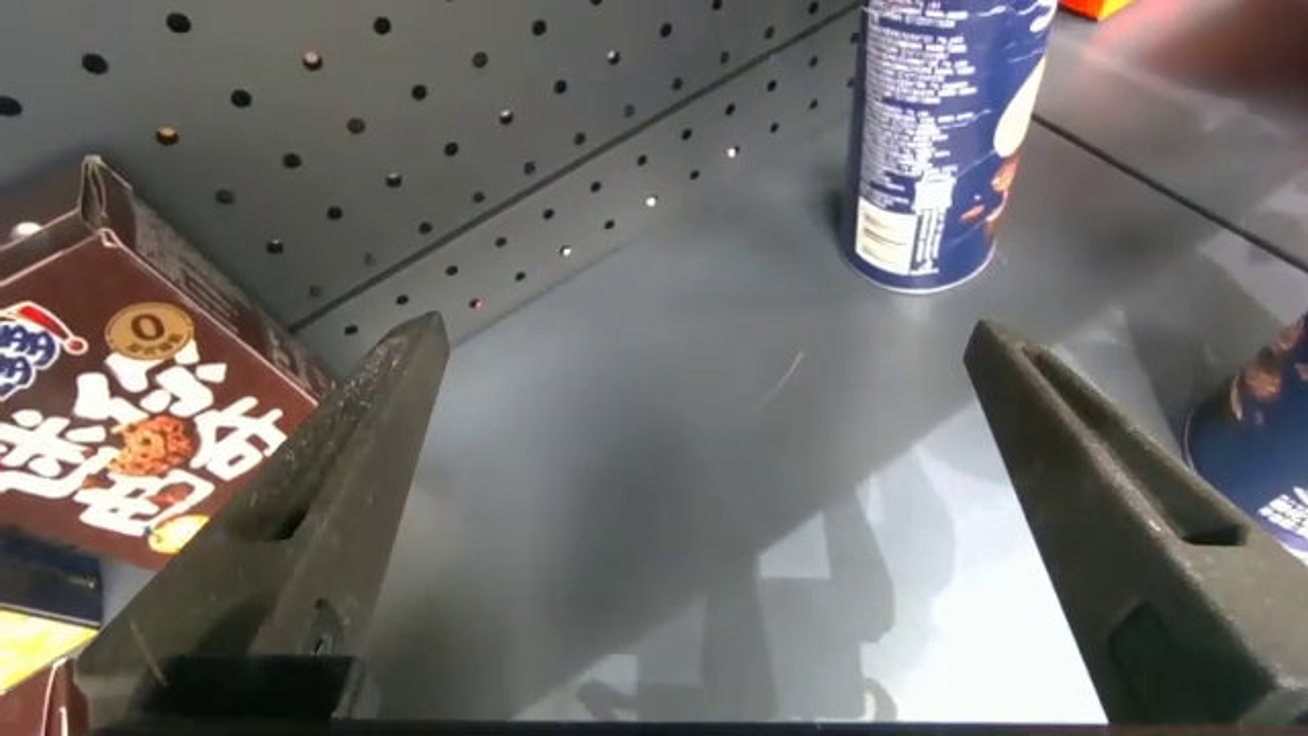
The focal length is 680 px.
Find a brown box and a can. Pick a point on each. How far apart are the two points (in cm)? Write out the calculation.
Brown box: pixel (160, 387), depth ≈ 20.0 cm
Can: pixel (951, 52), depth ≈ 19.5 cm
Offset across the image ≈ 25.3 cm
Depth offset = 20.0 - 19.5 = 0.5 cm
Total distance = sqrt(offset across the image^2 + depth offset^2) = sqrt(25.3^2 + 0.5^2) = 25.3 cm
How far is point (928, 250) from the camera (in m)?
0.261
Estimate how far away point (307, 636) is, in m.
0.076
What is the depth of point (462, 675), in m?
0.235
